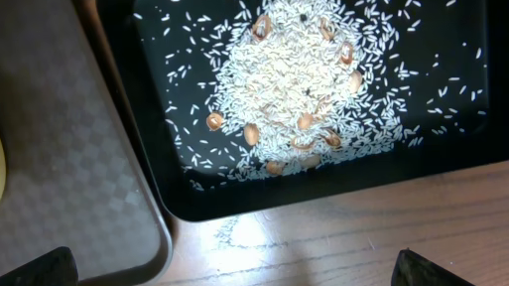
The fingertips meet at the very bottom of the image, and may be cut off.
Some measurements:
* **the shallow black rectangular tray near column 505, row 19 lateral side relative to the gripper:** right
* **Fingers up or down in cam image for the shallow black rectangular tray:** up
